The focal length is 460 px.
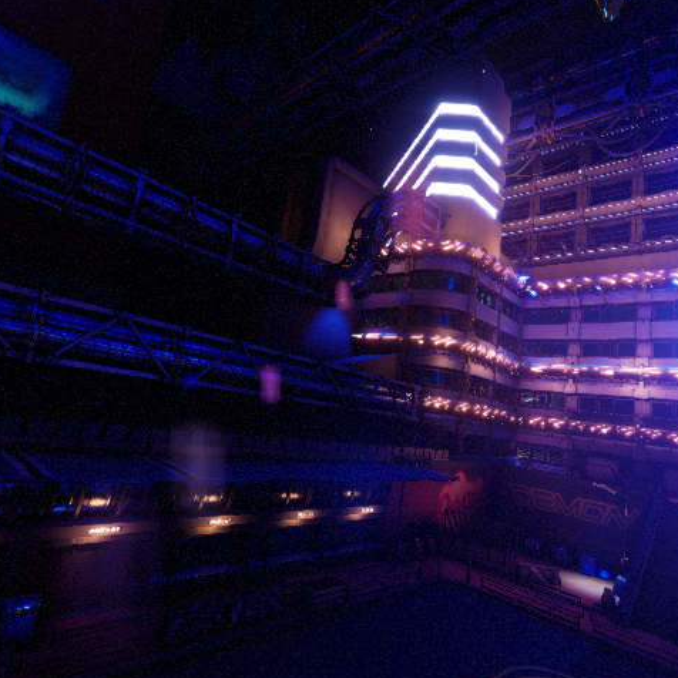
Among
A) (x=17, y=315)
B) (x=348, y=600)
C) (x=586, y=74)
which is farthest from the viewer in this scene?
(x=586, y=74)

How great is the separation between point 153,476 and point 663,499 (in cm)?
3261

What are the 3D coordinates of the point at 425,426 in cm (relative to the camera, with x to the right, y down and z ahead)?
(585, 606, 3212)

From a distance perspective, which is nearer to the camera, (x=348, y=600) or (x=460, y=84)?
(x=348, y=600)

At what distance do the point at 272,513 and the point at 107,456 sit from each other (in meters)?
9.32

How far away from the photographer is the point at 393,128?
4356 centimetres

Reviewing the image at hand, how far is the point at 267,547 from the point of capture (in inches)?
867

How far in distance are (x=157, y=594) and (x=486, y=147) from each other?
42105mm

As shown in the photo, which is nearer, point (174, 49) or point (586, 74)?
point (174, 49)

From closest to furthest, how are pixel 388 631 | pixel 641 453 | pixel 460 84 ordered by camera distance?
pixel 388 631, pixel 641 453, pixel 460 84

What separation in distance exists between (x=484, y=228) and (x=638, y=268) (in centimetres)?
1293

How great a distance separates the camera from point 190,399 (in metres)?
20.0

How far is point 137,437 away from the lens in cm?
1717

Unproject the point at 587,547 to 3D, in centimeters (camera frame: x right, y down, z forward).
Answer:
(1738, 1470, 3350)

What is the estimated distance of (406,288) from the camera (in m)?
37.2

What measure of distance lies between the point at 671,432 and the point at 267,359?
1232 inches

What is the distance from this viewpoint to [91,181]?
59.1 ft

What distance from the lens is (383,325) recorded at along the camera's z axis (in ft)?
127

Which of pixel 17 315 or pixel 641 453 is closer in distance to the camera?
pixel 17 315

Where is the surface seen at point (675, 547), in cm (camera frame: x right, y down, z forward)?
(1918, 1194, 2754)

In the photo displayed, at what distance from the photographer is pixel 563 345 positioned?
42283mm

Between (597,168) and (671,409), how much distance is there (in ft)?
87.9

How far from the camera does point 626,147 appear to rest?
49.2 meters
